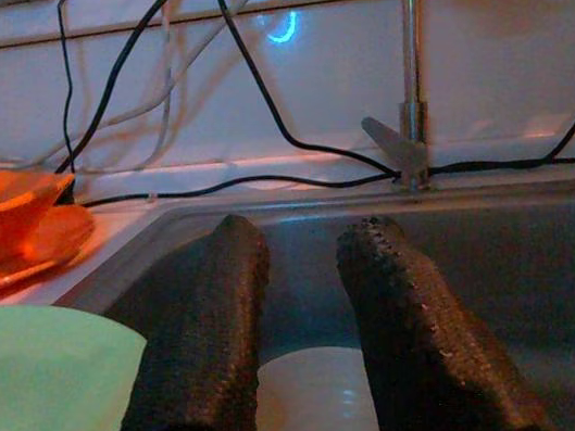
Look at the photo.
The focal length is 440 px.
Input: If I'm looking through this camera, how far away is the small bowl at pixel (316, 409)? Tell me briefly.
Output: From the lens, the small bowl at pixel (316, 409) is about 34.5 cm away.
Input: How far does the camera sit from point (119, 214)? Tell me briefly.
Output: The estimated depth of point (119, 214) from the camera is 46.4 cm.
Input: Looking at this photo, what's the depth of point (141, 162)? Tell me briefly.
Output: Point (141, 162) appears at a camera distance of 52.0 cm.
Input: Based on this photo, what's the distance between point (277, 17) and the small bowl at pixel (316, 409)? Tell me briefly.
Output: The estimated distance from the small bowl at pixel (316, 409) to point (277, 17) is 37.8 cm.
